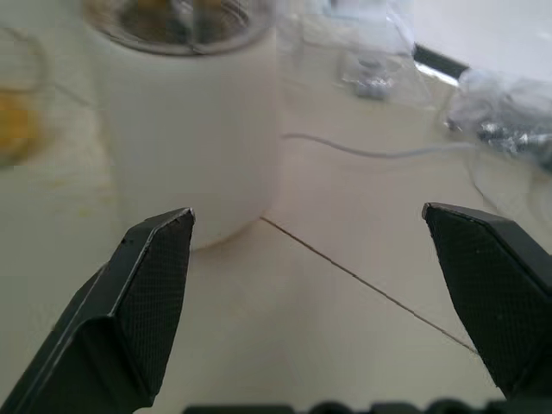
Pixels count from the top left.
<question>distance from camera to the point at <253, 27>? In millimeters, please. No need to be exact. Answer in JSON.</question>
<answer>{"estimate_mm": 175}</answer>
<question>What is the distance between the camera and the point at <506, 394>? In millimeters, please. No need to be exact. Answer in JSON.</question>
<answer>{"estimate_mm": 68}</answer>
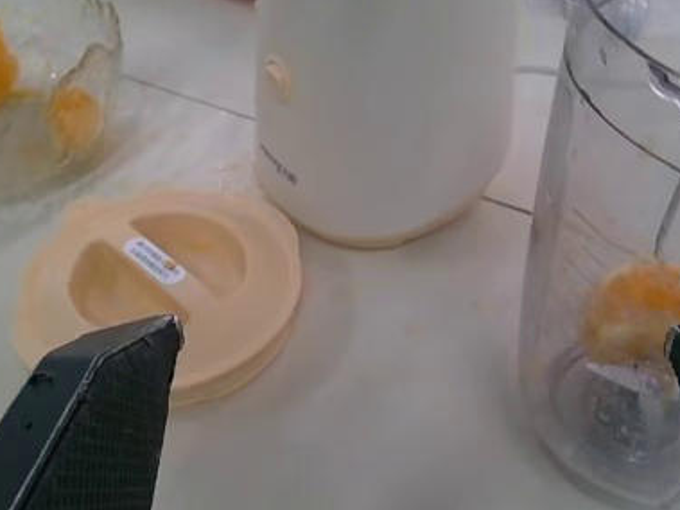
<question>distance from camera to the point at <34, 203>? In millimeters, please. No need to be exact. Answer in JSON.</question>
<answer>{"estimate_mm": 390}</answer>
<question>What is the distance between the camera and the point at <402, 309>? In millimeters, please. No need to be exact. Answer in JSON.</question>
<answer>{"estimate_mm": 333}</answer>
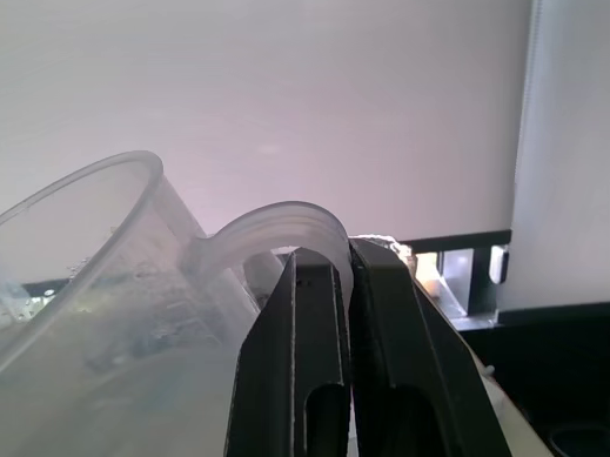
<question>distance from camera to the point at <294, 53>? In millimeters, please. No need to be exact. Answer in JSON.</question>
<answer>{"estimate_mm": 708}</answer>
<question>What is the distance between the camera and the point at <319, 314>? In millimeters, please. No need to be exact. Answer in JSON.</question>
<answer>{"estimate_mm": 69}</answer>
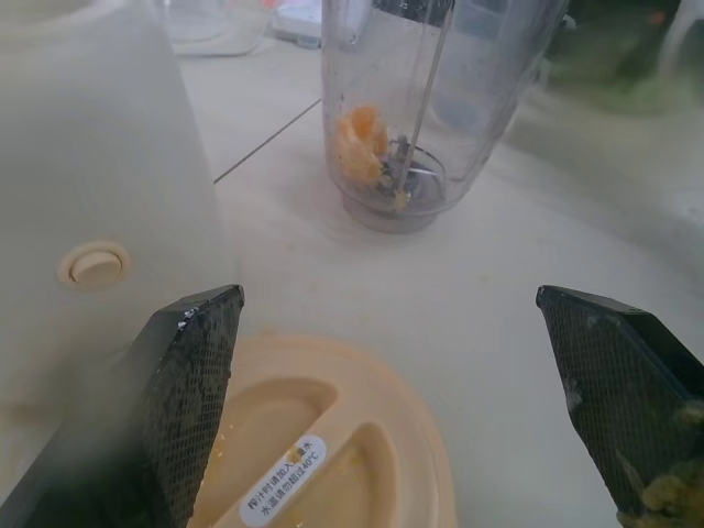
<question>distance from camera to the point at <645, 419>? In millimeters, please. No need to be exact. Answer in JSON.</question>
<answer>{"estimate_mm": 66}</answer>
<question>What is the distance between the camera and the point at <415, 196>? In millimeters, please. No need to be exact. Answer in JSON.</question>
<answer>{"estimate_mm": 268}</answer>
